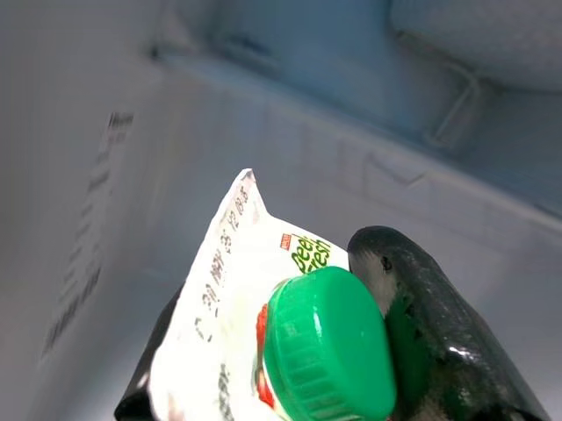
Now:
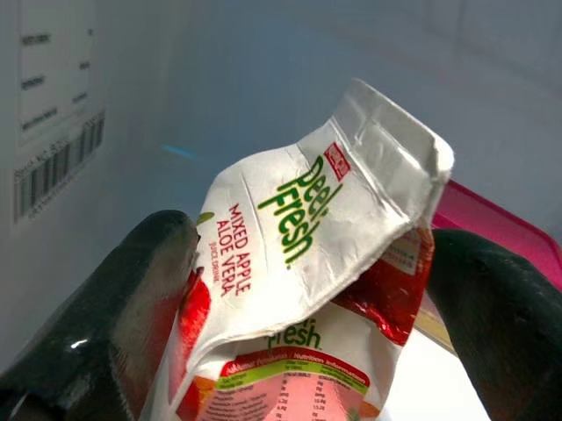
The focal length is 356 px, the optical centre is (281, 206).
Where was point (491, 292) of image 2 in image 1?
on the gripper
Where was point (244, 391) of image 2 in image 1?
out of view
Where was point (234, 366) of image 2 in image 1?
out of view
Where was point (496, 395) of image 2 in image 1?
on the gripper
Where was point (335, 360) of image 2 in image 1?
out of view
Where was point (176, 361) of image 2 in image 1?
out of view
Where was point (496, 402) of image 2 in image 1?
on the gripper
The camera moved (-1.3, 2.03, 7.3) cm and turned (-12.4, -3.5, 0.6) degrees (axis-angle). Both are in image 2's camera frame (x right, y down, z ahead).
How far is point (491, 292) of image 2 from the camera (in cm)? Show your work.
Same point in image 1: it moves with the camera, so can't triangulate
Depth ≈ 6.9 cm
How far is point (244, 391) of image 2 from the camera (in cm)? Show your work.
Same point in image 1: out of view, so can't triangulate
Depth ≈ 8.0 cm
